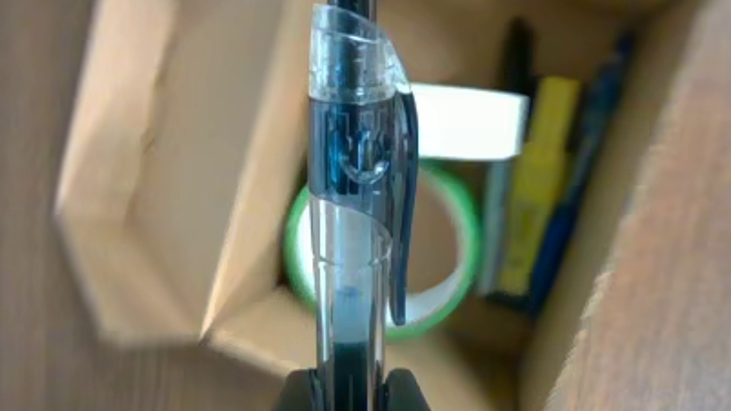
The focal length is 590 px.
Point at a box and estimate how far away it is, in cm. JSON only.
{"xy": [182, 173], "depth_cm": 29.8}
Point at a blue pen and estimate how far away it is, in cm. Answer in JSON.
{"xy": [602, 95], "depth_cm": 27.6}
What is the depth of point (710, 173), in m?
0.280
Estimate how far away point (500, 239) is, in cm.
29.0
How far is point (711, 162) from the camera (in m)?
0.279
